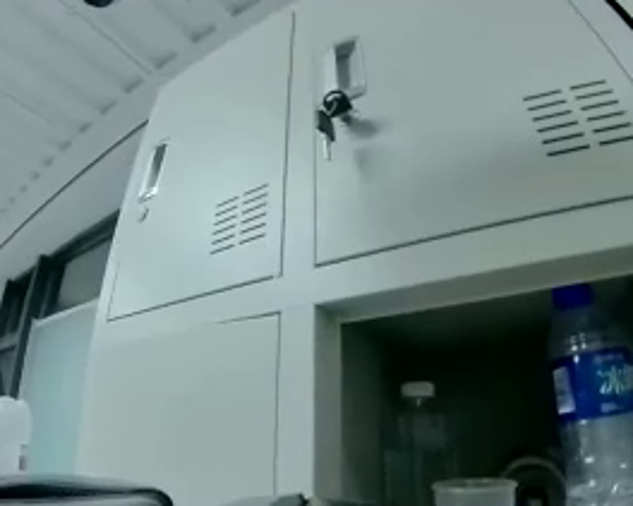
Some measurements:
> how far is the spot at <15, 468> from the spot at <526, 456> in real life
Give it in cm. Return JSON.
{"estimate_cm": 154.2}
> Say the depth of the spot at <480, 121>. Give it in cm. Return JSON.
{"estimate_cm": 25.7}
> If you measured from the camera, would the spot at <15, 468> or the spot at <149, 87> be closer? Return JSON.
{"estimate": "spot at <15, 468>"}
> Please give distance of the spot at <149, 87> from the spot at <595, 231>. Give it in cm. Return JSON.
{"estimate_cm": 199.5}
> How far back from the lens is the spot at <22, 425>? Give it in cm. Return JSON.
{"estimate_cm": 100.3}
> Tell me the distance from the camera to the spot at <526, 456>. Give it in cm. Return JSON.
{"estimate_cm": 33.9}
